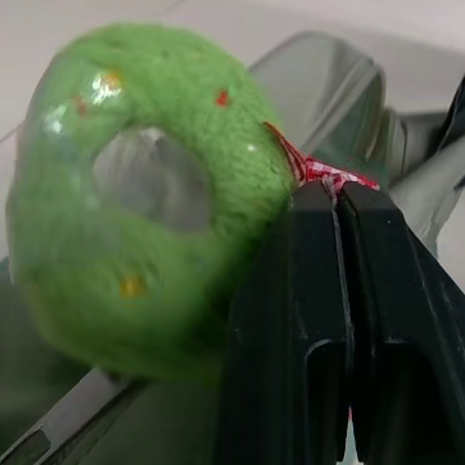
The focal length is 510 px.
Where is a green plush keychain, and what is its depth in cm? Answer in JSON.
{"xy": [129, 266], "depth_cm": 8.5}
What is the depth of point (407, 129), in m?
0.156
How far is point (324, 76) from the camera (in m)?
0.162
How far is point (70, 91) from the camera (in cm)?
9.3
